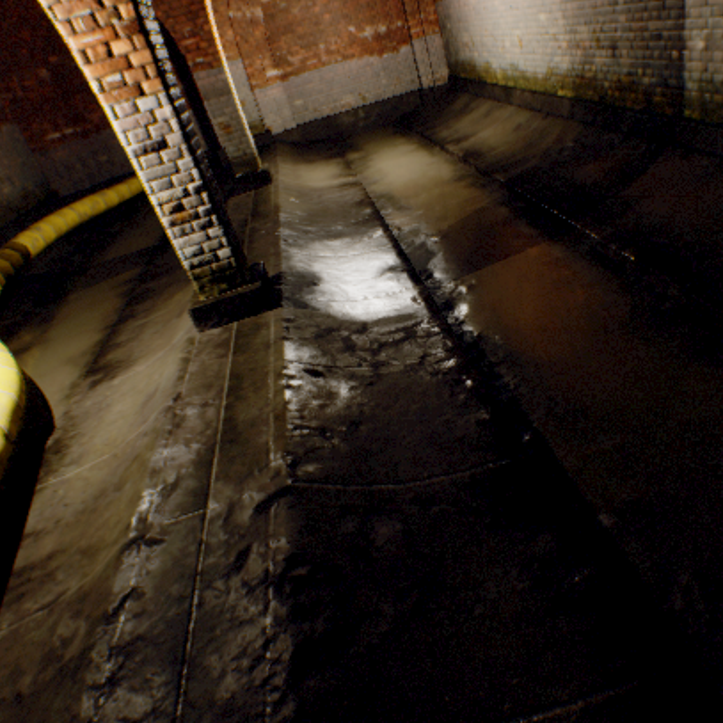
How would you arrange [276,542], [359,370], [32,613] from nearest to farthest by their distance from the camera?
1. [276,542]
2. [32,613]
3. [359,370]

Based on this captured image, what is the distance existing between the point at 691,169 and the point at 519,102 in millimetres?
4914

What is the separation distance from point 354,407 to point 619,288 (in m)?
2.45

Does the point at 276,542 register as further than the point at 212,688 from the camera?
Yes

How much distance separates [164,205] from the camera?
4427mm

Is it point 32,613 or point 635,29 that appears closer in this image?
point 32,613

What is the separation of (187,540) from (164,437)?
99cm

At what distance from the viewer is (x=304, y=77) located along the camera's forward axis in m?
13.1

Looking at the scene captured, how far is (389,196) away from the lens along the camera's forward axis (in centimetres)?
849

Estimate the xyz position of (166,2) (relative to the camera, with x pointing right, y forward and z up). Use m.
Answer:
(-2.66, 7.78, 4.96)

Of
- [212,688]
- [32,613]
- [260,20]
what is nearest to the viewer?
[212,688]

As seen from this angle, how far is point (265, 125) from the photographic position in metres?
13.2

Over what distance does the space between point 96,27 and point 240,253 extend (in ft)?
6.08

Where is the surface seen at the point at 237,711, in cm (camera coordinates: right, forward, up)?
(-41, 206, -118)

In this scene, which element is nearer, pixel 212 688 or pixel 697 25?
pixel 212 688

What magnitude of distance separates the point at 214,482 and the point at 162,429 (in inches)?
31.7

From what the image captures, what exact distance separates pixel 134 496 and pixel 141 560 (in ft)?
1.92

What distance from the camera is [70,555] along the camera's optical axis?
345 cm

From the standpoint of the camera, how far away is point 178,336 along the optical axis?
522cm

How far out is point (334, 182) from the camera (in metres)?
9.56

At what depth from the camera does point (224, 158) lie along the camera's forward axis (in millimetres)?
13471

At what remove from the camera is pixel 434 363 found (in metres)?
4.10

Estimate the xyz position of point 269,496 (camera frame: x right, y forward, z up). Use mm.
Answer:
(-445, 2924, -658)
